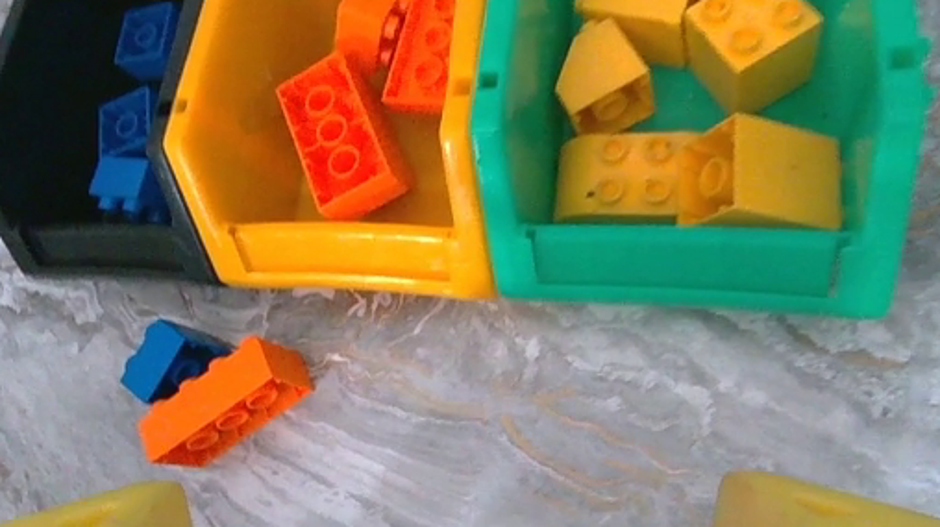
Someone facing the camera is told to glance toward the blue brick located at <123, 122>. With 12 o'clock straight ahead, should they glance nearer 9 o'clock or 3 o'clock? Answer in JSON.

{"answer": "3 o'clock"}

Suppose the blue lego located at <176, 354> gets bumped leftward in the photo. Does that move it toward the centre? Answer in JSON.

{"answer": "no"}

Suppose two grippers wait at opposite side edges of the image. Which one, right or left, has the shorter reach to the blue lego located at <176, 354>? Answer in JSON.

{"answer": "left"}

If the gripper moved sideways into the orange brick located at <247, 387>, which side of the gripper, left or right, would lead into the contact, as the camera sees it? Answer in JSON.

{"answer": "left"}

